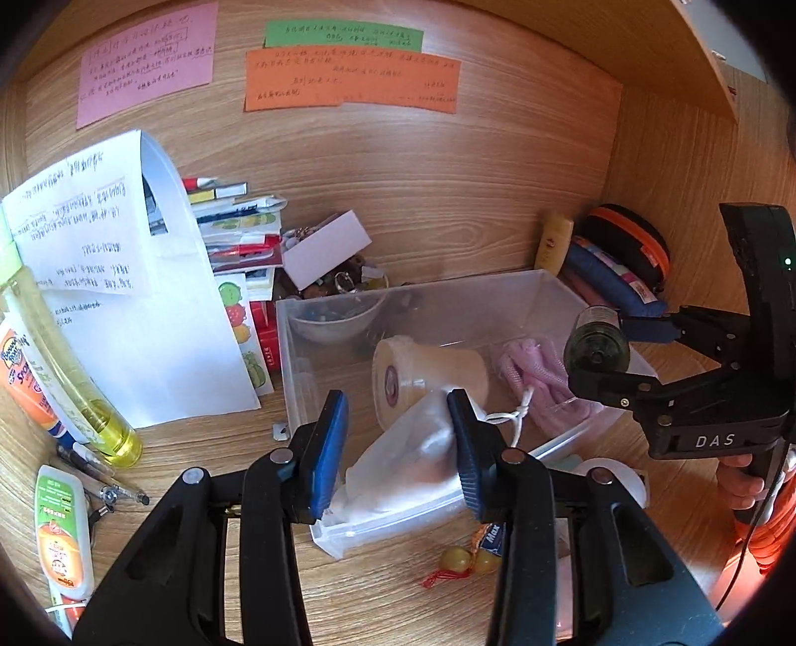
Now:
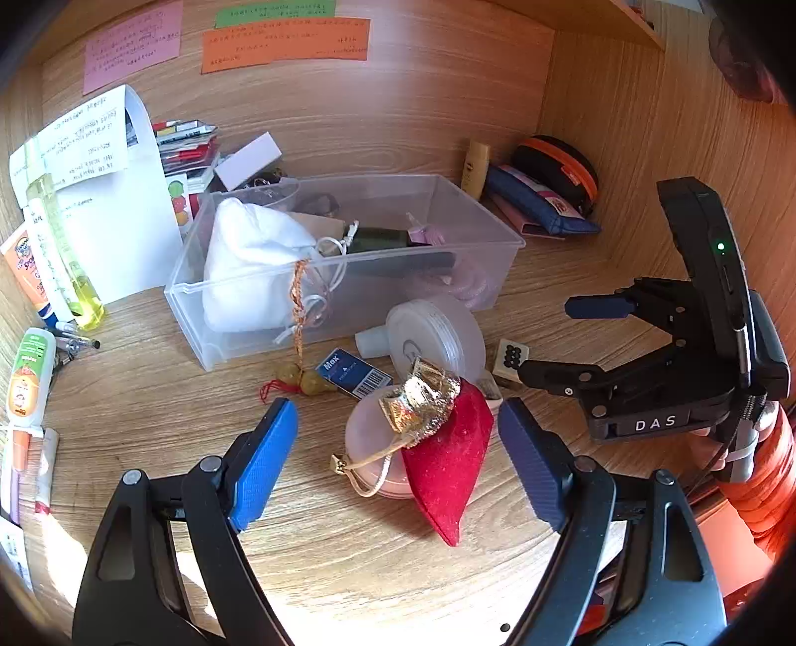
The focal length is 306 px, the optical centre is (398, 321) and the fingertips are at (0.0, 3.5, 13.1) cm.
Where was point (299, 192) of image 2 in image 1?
[389, 292]
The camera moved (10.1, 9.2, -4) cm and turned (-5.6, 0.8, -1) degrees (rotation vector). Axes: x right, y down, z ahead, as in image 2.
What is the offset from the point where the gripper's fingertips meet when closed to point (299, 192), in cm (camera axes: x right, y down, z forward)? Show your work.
Same point in image 1: (389, 292)
Lens distortion: too large to triangulate
Depth by eye ≈ 28.4 cm
Right of the camera ≈ -10.2 cm
Down from the camera ≈ -13.4 cm
Offset = (right, down, depth) - fingertips = (-10.2, -13.4, 28.4) - (0.0, 3.5, 13.1) = (-10.2, -16.9, 15.3) cm
Is that point where the fingertips would close? no
